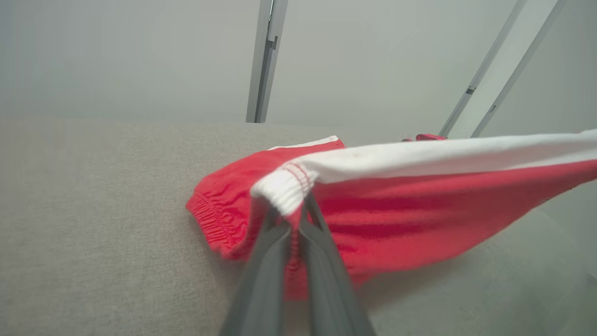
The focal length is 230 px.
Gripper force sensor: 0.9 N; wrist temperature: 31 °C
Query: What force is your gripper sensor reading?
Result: 0.9 N
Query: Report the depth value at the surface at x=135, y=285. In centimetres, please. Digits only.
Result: 16.4
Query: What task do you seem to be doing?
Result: I seem to be handling a red and white garment, perhaps to fold or spread it out.
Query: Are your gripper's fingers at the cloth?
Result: Yes, the gripper's fingers are at the red and white cloth.
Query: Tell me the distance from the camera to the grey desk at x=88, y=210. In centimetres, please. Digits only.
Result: 20.3
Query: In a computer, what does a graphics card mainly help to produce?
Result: Images on the screen
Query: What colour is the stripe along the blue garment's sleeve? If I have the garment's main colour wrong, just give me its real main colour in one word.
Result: Red
